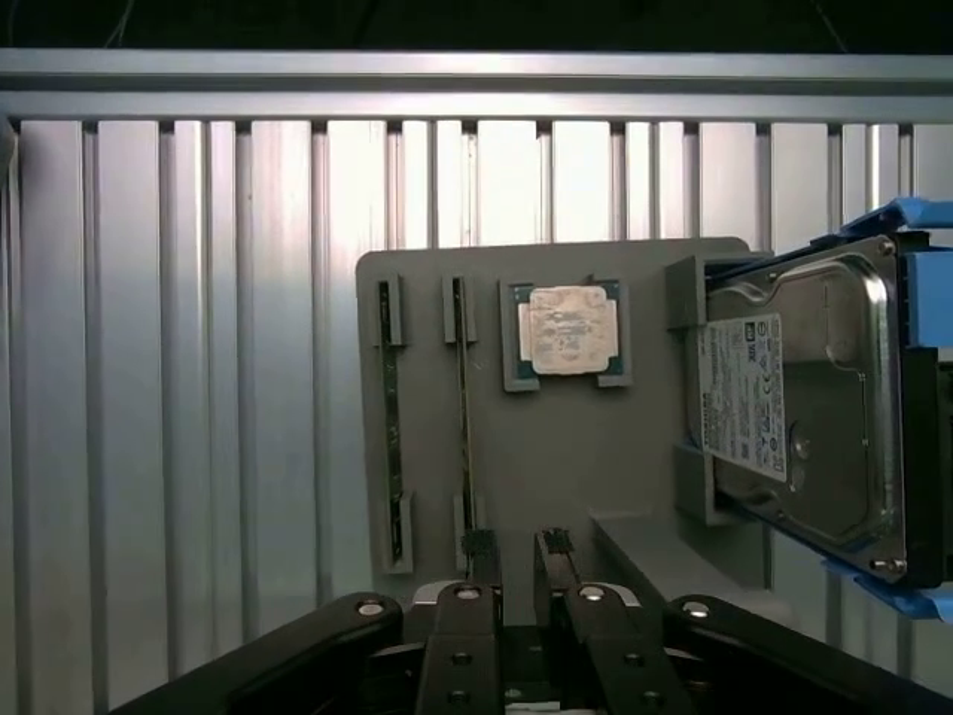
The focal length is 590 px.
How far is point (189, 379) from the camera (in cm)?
30.6
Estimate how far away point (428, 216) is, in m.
0.310
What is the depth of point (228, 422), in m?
0.307
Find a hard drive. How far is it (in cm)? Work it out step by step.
Location: (822, 428)
Edges: (801, 252), (835, 555)
Span in pixels = sqrt((835 - 801)**2 + (555 - 252)**2) = 305 px
True span ~ 10.2 cm
Depth = focal length * true span / span in pixels = 590 * 10.2 / 305 = 19.7 cm
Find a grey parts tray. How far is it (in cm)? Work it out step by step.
Location: (524, 368)
Edges: (365, 440), (685, 427)
Span in pixels = sqrt((685 - 365)**2 + (440 - 427)**2) = 320 px
True span ~ 16.7 cm
Depth = focal length * true span / span in pixels = 590 * 16.7 / 320 = 30.8 cm
